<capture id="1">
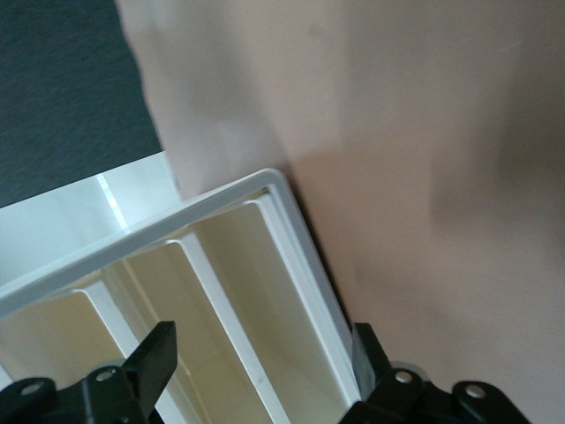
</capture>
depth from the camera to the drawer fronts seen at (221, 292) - 25.7 centimeters
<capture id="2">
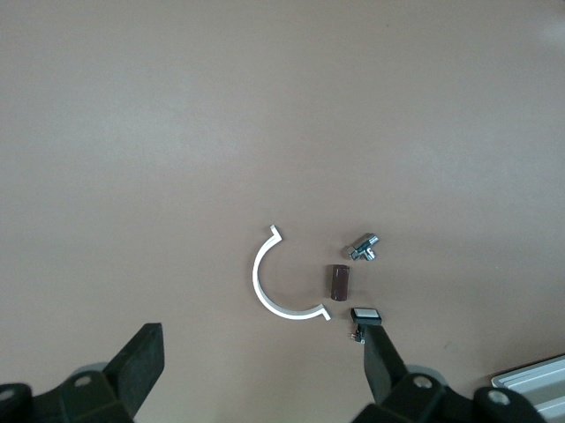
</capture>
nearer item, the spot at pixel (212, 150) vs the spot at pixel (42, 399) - the spot at pixel (42, 399)
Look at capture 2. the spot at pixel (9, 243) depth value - 60.5 centimeters
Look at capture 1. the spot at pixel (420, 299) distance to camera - 20.7 centimeters
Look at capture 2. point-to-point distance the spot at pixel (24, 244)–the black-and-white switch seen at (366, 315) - 62.7 centimeters
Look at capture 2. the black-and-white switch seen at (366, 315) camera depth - 61.9 centimeters
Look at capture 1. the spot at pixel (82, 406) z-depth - 9.9 centimeters
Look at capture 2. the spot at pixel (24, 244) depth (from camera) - 60.6 centimeters
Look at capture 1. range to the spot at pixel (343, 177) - 22.1 centimeters
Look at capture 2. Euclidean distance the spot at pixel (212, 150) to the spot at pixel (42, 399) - 52.8 centimeters
